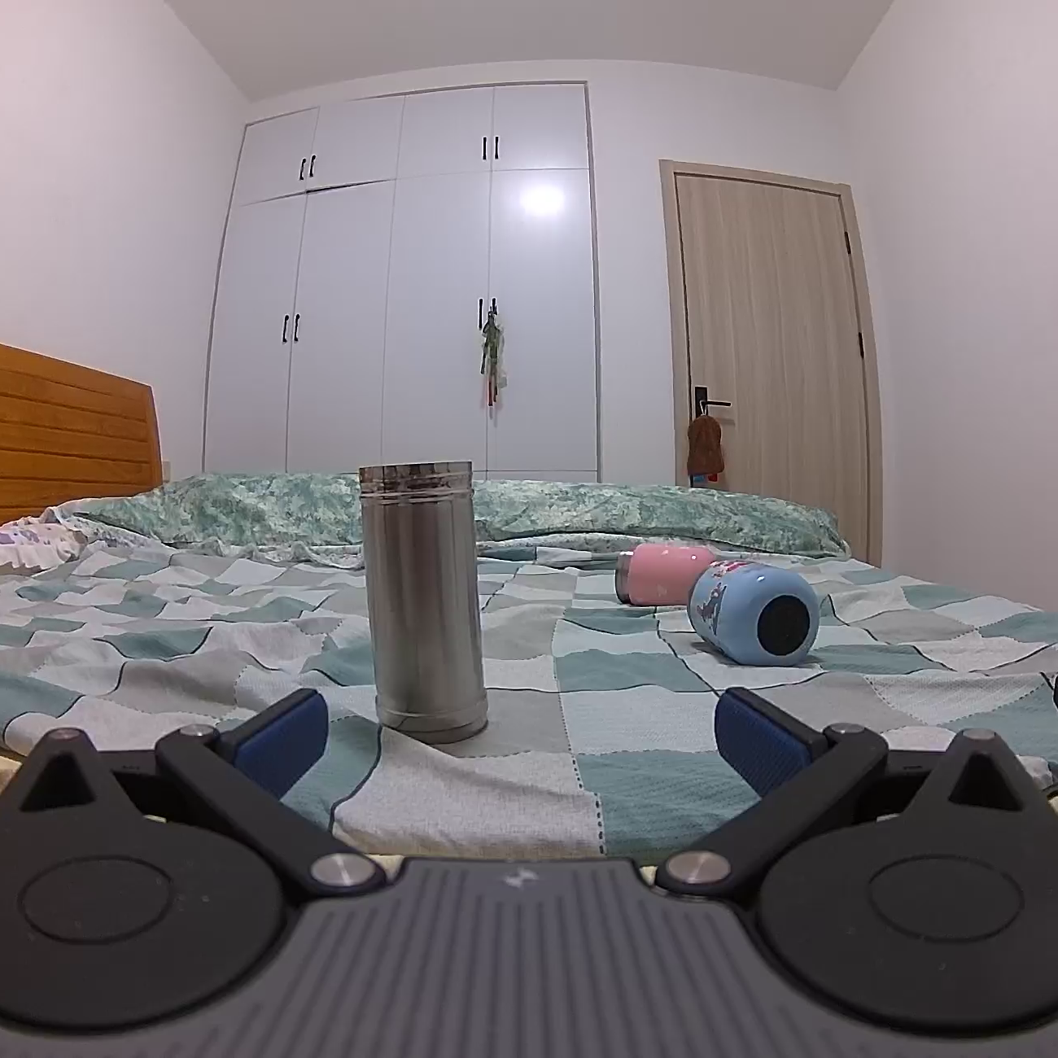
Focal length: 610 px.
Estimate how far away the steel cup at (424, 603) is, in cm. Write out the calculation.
Physical span ~ 5.8 cm
Endpoints: (367, 608), (478, 600)
Apparent span = sqrt((478 - 367)**2 + (608 - 600)**2) = 111 px
Depth = focal length * physical span / apparent span = 610 * 5.8 / 111 = 31.9 cm
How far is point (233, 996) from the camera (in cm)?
3.8
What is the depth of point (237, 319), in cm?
238.4
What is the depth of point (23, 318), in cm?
126.7
